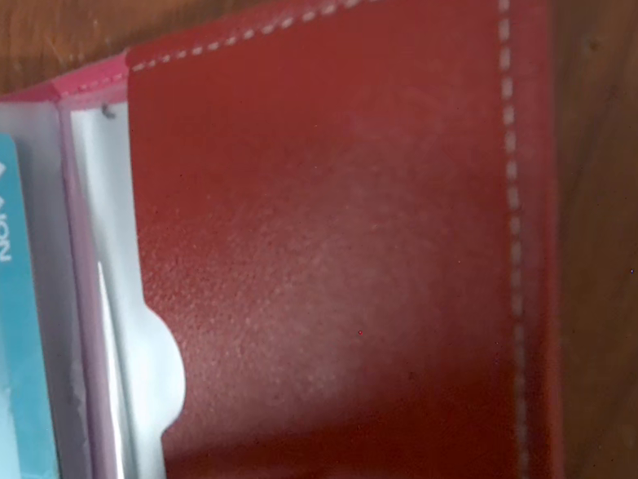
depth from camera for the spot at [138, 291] 0.094 meters or so.
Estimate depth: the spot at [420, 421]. It's roughly 0.079 meters from the lens.
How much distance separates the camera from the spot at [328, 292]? About 0.081 meters.
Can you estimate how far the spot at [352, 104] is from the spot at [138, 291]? ~0.047 meters
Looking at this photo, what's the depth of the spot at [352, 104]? Its depth is about 0.077 meters.
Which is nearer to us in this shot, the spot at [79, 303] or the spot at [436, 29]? It's the spot at [436, 29].
